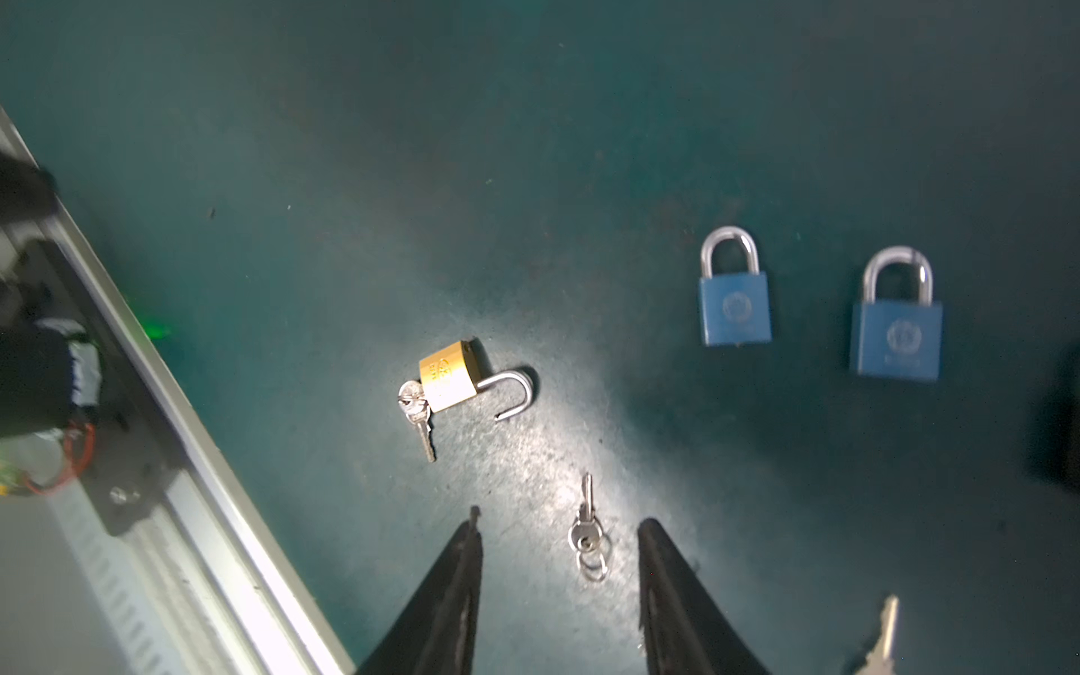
Using clock directions with 12 straight ahead, is the blue metal padlock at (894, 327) nearer 9 o'clock or 3 o'clock for someone in front of the camera facing it?
9 o'clock
After turning the printed photo 180 degrees, which side of the key at (414, 406) is the blue metal padlock on, right or left?
left
